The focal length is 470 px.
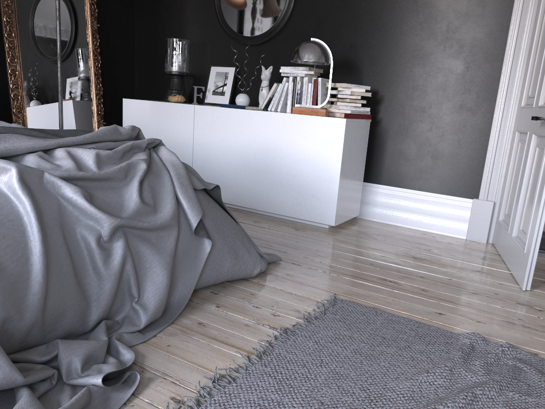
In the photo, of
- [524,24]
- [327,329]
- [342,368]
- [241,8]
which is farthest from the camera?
[241,8]

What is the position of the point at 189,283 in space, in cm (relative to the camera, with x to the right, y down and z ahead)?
(-39, 33, 223)

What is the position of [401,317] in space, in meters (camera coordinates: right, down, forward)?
(0.62, 0.50, 2.28)

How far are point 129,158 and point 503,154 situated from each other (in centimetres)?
282

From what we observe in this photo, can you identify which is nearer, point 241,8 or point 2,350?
point 2,350

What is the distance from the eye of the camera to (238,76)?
14.3 feet

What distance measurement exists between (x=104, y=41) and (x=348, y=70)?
2679mm

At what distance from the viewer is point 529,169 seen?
304 cm

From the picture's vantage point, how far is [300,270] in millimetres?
2827

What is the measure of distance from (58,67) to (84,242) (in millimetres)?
2662

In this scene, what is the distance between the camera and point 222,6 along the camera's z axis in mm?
4673

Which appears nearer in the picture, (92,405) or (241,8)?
(92,405)

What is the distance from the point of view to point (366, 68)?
4.08 metres

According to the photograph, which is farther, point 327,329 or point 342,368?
point 327,329

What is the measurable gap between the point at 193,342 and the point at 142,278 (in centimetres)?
35

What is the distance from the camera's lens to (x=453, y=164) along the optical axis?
12.6 feet

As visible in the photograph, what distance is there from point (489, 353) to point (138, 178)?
1.68 metres

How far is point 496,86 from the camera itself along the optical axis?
11.8 ft

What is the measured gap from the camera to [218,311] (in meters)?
2.20

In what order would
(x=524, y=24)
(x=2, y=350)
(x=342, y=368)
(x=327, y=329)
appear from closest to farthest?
(x=2, y=350) < (x=342, y=368) < (x=327, y=329) < (x=524, y=24)

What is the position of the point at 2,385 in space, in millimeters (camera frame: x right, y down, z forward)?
(-783, 497, 1370)

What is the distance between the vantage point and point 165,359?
177 centimetres

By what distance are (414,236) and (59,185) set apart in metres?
2.82
